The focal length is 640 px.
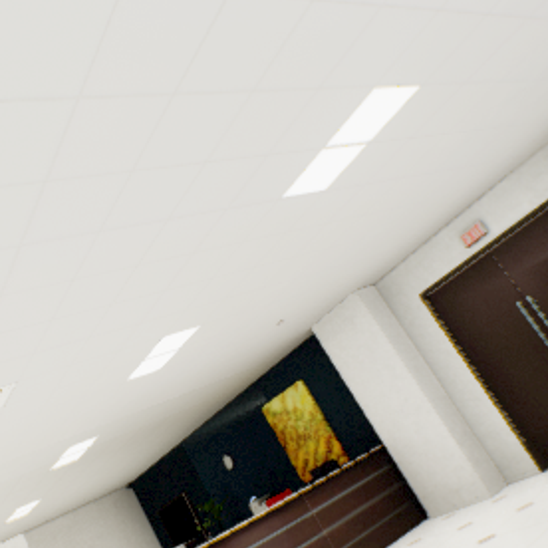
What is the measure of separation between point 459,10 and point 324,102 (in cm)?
82

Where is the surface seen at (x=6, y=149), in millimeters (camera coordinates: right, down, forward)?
(-1112, -514, 2563)

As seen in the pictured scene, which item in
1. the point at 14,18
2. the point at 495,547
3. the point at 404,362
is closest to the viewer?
the point at 14,18

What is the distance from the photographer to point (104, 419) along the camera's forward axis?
24.8 ft

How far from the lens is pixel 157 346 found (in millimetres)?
6105

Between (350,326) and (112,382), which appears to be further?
(350,326)

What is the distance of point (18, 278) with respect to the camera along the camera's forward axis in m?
3.49

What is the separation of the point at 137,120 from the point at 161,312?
2632mm

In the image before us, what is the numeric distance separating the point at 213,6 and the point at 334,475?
6.77m

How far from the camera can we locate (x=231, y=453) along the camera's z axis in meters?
11.8

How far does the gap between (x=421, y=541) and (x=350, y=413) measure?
256cm

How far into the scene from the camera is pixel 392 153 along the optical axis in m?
5.13

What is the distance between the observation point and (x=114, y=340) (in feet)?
17.3

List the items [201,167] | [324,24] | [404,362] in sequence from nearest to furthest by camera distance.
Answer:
[324,24]
[201,167]
[404,362]

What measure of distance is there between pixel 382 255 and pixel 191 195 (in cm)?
432

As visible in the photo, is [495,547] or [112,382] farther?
[112,382]

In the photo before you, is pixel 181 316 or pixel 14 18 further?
pixel 181 316

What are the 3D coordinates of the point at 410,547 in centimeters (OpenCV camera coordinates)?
(153, 316, 738)

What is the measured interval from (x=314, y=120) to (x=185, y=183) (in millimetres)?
853

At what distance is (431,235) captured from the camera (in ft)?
27.2

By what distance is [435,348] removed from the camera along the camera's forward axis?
28.1 ft

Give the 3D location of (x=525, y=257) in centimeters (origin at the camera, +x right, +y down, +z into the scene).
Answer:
(271, -13, 777)

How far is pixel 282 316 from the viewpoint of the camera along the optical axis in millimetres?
7847
